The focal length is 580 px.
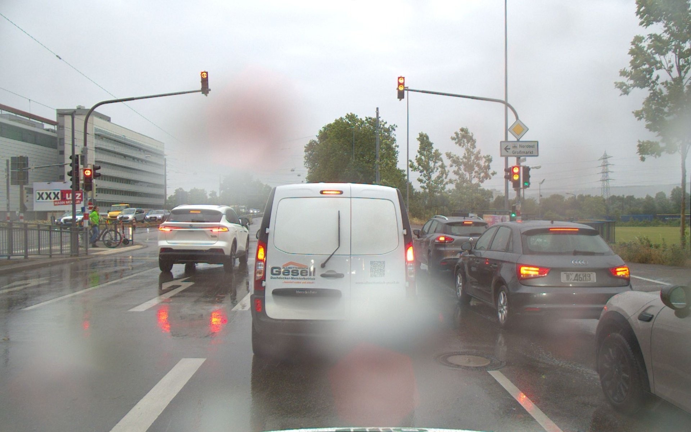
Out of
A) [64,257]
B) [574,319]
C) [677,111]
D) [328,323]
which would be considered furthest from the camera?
[64,257]

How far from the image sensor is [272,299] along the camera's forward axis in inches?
226

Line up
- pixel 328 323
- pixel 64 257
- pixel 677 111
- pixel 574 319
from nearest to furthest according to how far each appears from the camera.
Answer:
pixel 328 323
pixel 574 319
pixel 677 111
pixel 64 257

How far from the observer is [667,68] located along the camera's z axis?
16961 mm

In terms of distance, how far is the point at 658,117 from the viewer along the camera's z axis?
17018 mm

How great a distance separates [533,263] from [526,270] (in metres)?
0.21

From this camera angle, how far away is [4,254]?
14806mm

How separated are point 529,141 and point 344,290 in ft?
63.1

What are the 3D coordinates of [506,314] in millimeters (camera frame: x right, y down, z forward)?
(1959, 1232, 7337)

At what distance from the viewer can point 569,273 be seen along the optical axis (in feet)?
23.9

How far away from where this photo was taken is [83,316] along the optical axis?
2245 centimetres

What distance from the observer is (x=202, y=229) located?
14.1 m

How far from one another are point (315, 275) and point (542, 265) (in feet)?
10.6

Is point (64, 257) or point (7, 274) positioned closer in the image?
point (7, 274)

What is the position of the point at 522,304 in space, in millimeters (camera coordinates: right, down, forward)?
(2169, 1111, 7338)

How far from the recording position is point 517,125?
23.2 m

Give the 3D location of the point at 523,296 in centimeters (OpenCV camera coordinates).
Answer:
(216, 100, 731)

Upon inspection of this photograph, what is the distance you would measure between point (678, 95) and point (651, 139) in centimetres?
165

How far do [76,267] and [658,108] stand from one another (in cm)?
1869

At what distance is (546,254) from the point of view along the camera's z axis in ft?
24.0

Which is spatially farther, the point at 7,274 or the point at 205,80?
the point at 205,80

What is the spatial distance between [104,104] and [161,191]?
1059 centimetres

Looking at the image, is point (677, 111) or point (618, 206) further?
point (618, 206)
